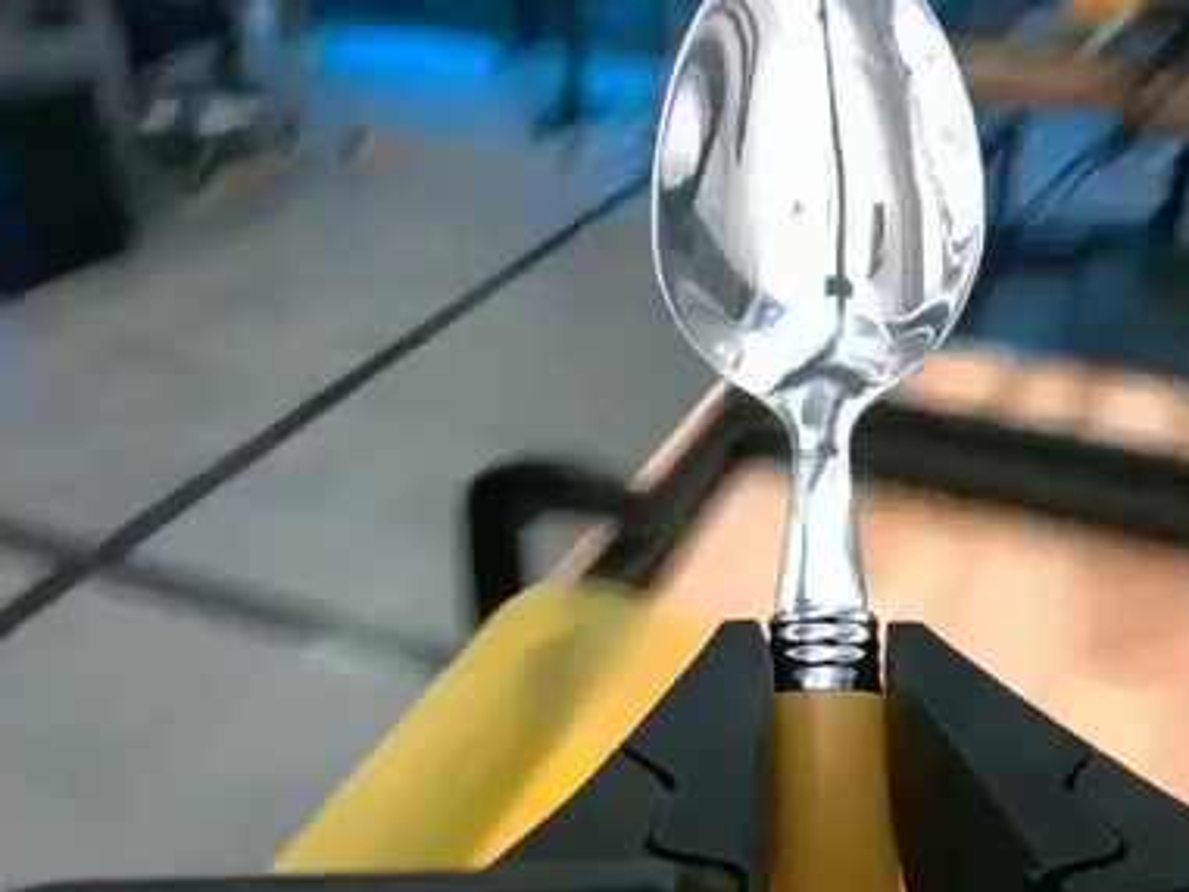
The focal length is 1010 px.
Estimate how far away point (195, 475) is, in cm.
190.0
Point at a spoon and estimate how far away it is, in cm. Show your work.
Position in the image: (819, 145)
Edges: (669, 307), (962, 307)
Apparent size = 962 - 669 = 293 px
Real size ≈ 3.4 cm
Distance = focal length · real size / apparent size = 1010 · 3.4 / 293 = 11.7 cm
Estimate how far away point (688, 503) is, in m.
0.469
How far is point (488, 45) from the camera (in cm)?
393.5
